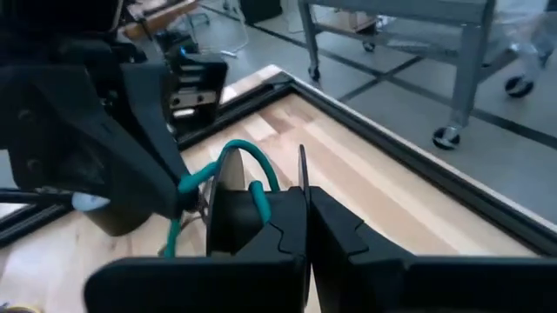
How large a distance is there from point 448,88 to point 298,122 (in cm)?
161.9

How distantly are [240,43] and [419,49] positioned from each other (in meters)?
2.652

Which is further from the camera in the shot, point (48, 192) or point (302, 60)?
point (302, 60)

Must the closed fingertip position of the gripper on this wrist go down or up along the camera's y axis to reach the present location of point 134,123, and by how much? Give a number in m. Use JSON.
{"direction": "up", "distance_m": 0.033}

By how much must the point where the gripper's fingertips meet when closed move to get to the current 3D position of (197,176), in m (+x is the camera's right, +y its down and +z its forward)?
(-0.045, -0.009, 0.010)

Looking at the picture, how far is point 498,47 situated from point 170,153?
1.467 metres

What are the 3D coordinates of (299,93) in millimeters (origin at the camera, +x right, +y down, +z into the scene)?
(49, -135, 625)

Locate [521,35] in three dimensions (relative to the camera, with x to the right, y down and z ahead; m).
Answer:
(1.011, -0.492, 1.153)

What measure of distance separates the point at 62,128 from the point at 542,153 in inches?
66.73

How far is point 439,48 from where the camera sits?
120.1 cm

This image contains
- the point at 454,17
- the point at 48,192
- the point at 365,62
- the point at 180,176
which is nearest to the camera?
the point at 180,176

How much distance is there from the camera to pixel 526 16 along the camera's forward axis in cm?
121.3

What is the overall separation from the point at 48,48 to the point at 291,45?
10.144 feet

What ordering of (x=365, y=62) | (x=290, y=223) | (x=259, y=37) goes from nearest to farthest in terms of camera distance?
(x=290, y=223) → (x=365, y=62) → (x=259, y=37)

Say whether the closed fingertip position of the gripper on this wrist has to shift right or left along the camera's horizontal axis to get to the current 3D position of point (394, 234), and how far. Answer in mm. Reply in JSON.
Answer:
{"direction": "right", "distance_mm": 130}

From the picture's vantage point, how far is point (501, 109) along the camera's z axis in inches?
58.72

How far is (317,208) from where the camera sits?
0.272ft

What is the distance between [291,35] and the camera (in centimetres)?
324.7

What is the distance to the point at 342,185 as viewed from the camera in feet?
1.352

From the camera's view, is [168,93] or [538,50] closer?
[168,93]

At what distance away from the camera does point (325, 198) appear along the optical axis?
3.57 inches

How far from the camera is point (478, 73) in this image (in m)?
1.113

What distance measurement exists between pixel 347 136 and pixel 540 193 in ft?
3.738

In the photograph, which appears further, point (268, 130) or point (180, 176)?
point (268, 130)

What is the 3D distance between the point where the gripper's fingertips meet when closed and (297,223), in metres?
0.036

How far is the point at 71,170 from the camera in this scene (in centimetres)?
12.9

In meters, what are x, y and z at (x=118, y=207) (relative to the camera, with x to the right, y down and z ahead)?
(-0.243, 0.082, 0.428)
